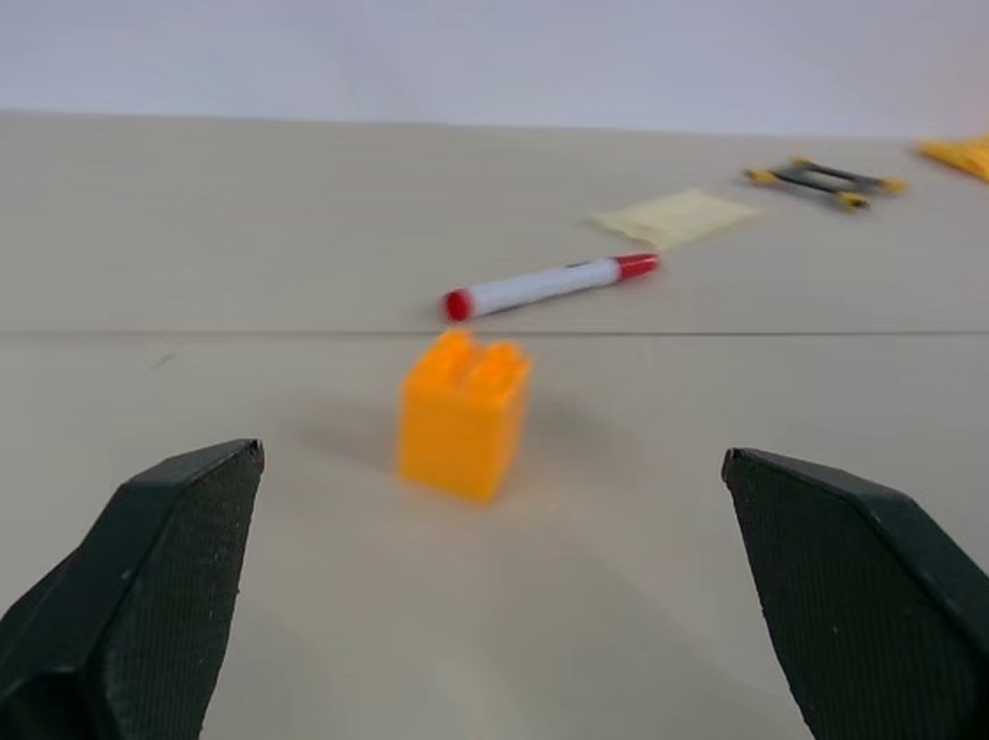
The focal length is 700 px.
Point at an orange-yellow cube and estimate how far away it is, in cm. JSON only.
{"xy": [466, 418], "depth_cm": 19.6}
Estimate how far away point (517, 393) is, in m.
0.206
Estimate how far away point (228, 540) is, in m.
0.088
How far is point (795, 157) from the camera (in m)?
0.610
